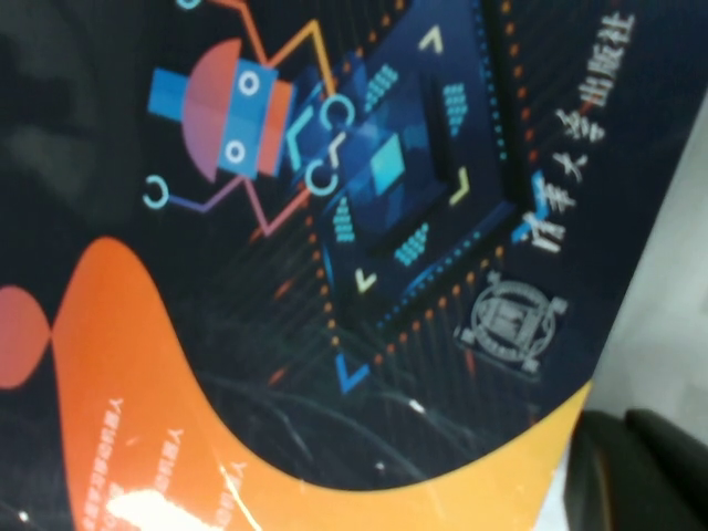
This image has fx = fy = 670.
Operator: what is distance of point column 597, row 505 to the camera
A: 197 mm
B: 100 mm
Robot: B
Operator: what depth is point column 589, row 472 at
A: 105 mm
B: 37 mm
C: 75 mm
D: 53 mm
Robot: A
Operator: What's the distance from my viewpoint to point column 689, row 512?
A: 49 mm
B: 83 mm
Robot: B
Operator: How far apart, point to point, are point column 597, row 505 and point column 652, row 475? No need to be exact.
Robot: 12 mm
Operator: is point column 622, row 430 behind point column 664, row 506 depth-wise
A: Yes
B: No
Robot: A
Operator: Let me know the depth of point column 613, row 435.
A: 69 mm
B: 153 mm
C: 228 mm
D: 103 mm
Robot: D
Operator: From where this photo was taken, how far away is point column 652, row 475?
A: 132 mm
B: 92 mm
Robot: B
